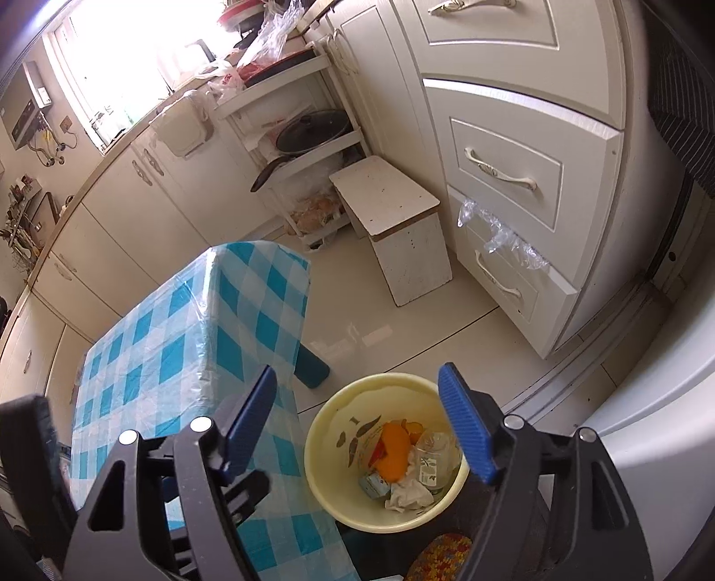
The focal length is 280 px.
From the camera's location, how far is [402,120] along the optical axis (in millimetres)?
498

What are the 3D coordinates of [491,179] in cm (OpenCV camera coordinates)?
(19.4, -17.4, 34.0)

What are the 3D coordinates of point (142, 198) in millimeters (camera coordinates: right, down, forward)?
(-862, -403, 795)

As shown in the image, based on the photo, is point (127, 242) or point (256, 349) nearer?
point (256, 349)

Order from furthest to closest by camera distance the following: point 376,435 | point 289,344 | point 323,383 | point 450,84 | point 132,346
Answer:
point 323,383 > point 289,344 > point 376,435 > point 132,346 > point 450,84

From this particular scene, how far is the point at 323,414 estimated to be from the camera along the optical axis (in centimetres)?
35.5

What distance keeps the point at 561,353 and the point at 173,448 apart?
0.678m

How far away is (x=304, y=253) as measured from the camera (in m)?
0.992

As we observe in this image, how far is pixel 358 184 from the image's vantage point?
0.677 meters

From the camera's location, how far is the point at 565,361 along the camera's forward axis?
0.476 m

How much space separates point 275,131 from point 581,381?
3.755ft

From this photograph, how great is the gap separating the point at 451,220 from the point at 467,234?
0.064 metres

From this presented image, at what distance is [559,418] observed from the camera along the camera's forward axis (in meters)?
0.417

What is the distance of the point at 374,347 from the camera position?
2.240 ft

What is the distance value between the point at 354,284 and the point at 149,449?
78.0 cm

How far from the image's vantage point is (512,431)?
0.225ft

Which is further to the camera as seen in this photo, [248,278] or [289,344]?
[289,344]

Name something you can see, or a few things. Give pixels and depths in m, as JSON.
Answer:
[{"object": "blue checked cloth", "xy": [179, 340], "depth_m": 0.290}, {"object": "white stool", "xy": [402, 233], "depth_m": 0.584}, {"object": "cream drawers", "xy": [514, 179], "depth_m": 0.272}]
